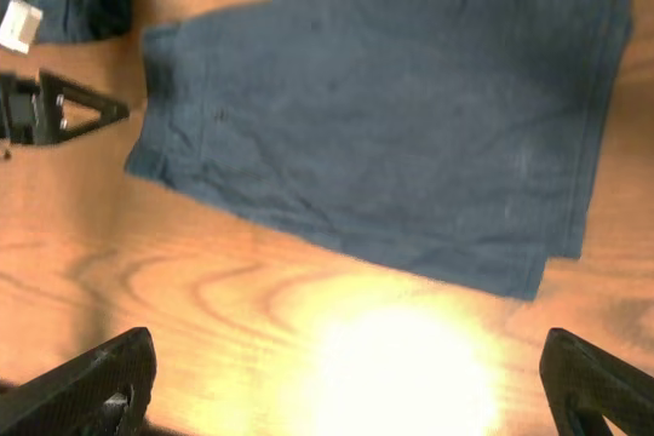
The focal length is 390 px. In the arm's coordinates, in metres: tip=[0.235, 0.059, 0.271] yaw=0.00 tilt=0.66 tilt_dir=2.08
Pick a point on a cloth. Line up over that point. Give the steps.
Cloth: pixel (380, 122)
Spot straight below the gripper: (455, 295)
Gap right in the picture ≈ -0.069 m
Gap up in the picture ≈ 0.170 m
Picture right, in the arm's axes = (cos(yaw), sin(yaw)) = (cos(0.00), sin(0.00)) = (1.000, 0.000)
Picture up, in the arm's axes = (-sin(yaw), cos(yaw)) = (0.000, 1.000)
Move = gap right × picture right + gap up × picture up = -0.069 × (1.000, 0.000) + 0.170 × (0.000, 1.000) = (-0.069, 0.170) m
New position = tip + move = (0.235, 0.059) + (-0.069, 0.170) = (0.166, 0.229) m
Distance to move = √((-0.069)² + 0.170²) = 0.183 m
Already lined up (within 0.02 m)? 0.183 ≥ 0.02, so no
